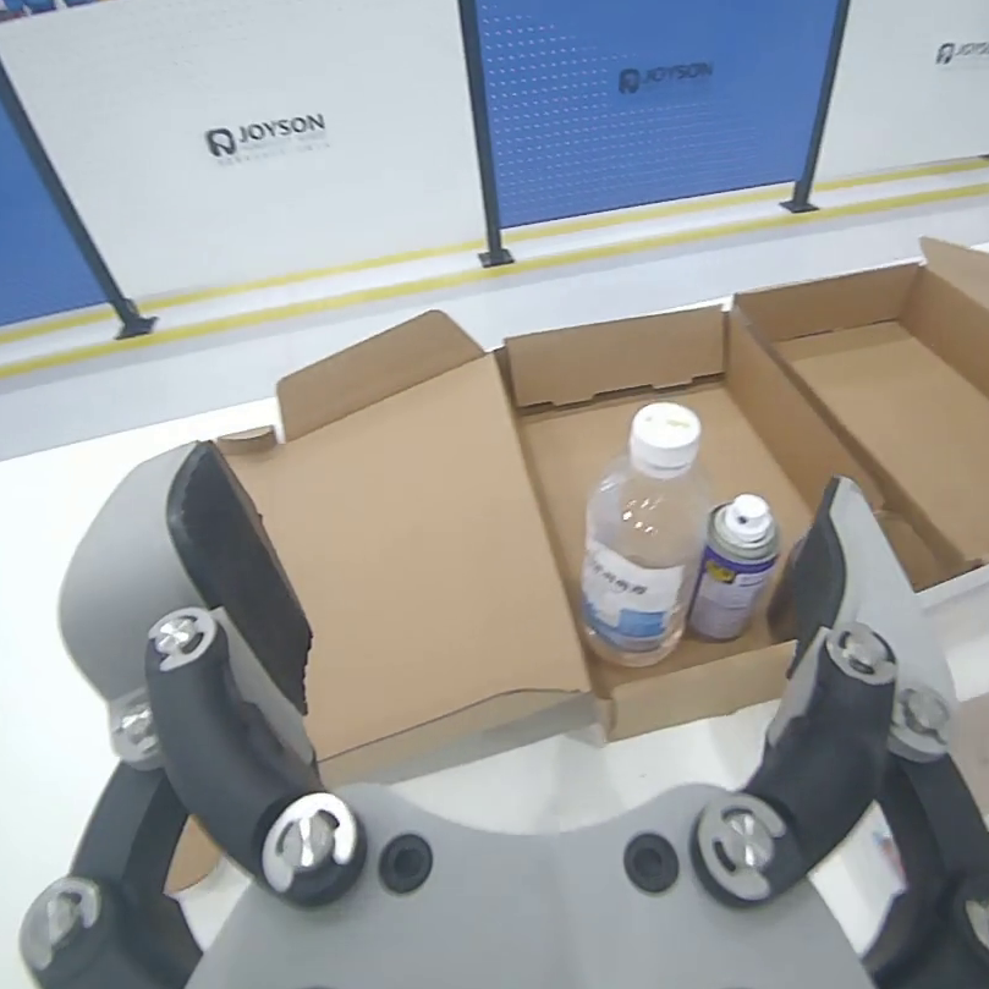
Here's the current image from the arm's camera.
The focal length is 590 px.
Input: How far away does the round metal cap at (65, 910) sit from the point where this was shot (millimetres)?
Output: I'd estimate 63 mm.
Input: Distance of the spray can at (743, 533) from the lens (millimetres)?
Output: I'd estimate 314 mm.
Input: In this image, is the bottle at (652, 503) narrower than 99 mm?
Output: yes
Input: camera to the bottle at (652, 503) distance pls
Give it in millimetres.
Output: I'd estimate 282 mm.
